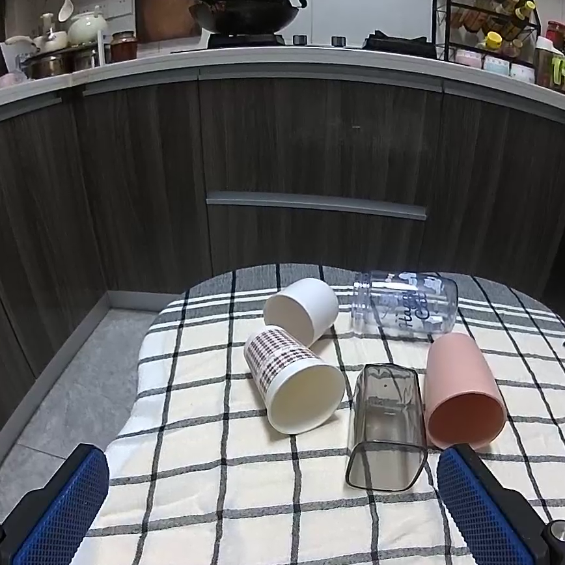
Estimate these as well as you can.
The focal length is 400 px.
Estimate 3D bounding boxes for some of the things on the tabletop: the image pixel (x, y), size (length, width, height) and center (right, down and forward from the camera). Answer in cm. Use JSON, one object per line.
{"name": "gray transparent cup", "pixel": [372, 476], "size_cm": [8.4, 7.4, 6.3], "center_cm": [9.2, 12.0, 30.9]}
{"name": "white cup", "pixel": [300, 390], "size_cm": [8.5, 7.2, 6.8], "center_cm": [0.9, 8.6, 35.9]}

